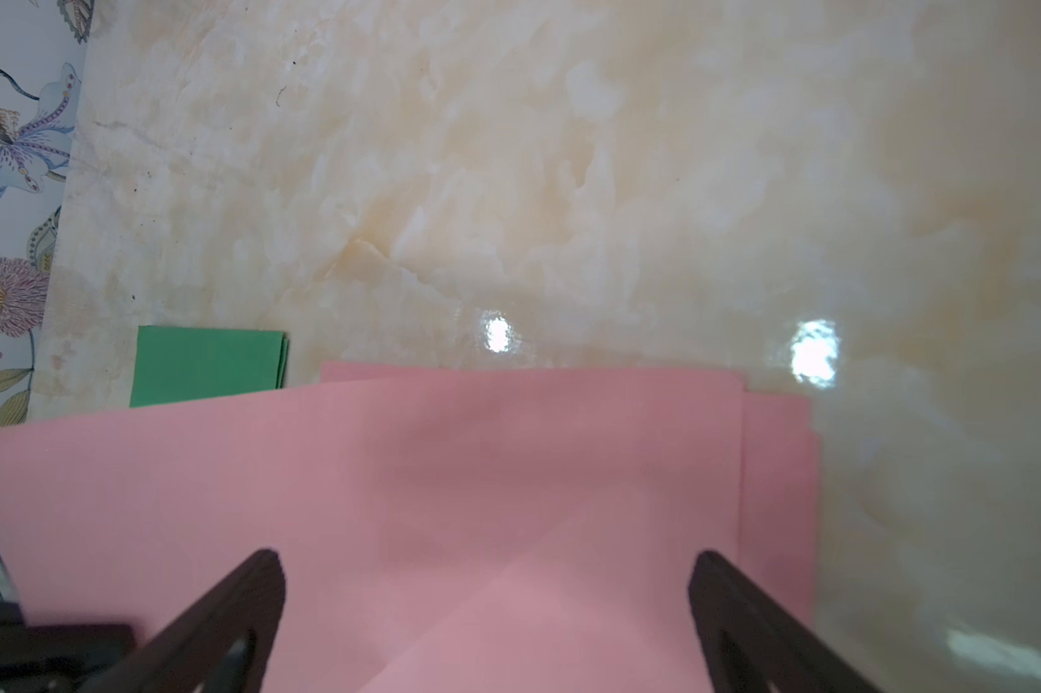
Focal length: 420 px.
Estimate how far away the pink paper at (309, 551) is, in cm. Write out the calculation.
Physical size ≈ 18.0 cm
Endpoints: (3, 552), (734, 550)
Size in the image = √((734 − 3)² + (552 − 550)²) = 731 px
Distance = focal length × physical size / size in the image = 420 × 18.0 / 731 = 10.3 cm
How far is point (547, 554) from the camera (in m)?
0.129
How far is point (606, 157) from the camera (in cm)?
13.9
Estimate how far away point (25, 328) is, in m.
0.534
